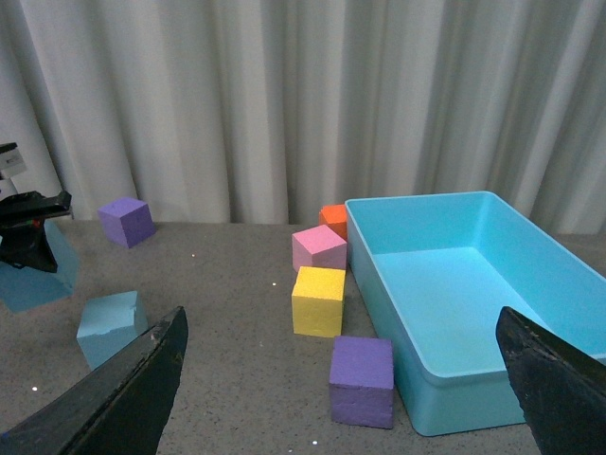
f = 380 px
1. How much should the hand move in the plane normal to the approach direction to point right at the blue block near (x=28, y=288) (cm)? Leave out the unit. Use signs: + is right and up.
-27.3, -15.7
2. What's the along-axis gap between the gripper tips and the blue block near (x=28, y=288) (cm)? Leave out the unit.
20.7
